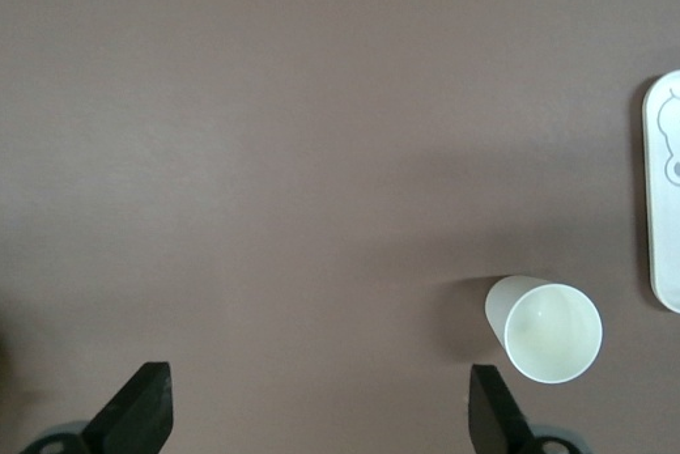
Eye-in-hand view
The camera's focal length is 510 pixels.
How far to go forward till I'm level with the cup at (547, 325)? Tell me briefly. About 28.4 centimetres along the axis.
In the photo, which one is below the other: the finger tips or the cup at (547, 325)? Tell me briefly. The finger tips appear below the cup at (547, 325) in the photo.
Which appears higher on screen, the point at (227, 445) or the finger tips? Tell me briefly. The finger tips are higher in the image.
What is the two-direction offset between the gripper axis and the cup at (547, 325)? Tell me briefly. Go 18.5 centimetres right and 7.6 centimetres down.
